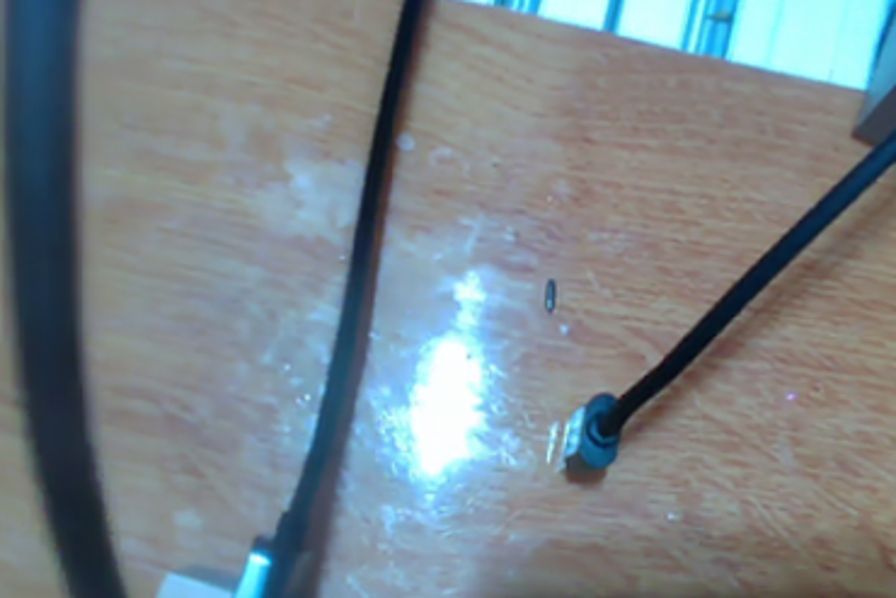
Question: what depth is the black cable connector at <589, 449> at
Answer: 27.1cm

